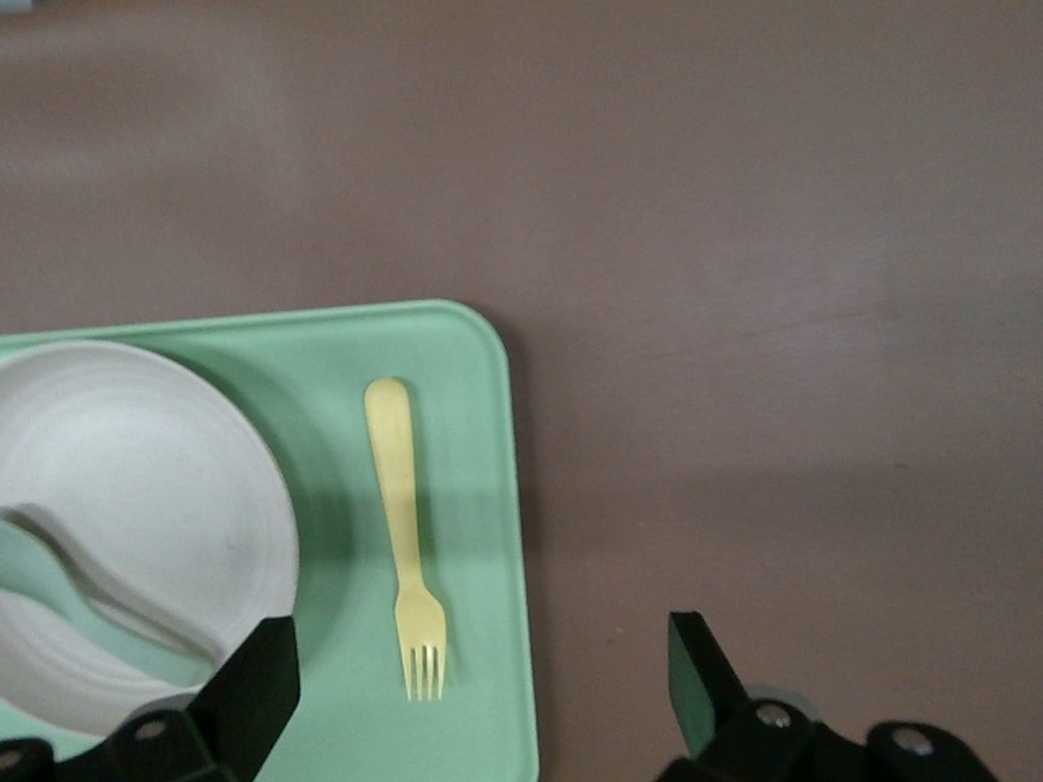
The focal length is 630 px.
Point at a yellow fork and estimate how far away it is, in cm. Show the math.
Pixel: (409, 546)
Endpoints: (385, 378), (432, 699)
Apparent size = √((432 - 385)² + (699 - 378)²) = 324 px
Actual size ≈ 16.3 cm
Depth = focal length × actual size / apparent size = 630 × 16.3 / 324 = 31.7 cm
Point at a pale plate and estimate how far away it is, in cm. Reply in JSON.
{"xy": [131, 489], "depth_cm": 31.6}
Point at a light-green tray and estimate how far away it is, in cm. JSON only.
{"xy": [489, 489], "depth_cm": 30.4}
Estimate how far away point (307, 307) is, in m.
0.304
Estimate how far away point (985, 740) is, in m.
0.303
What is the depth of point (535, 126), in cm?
28.8
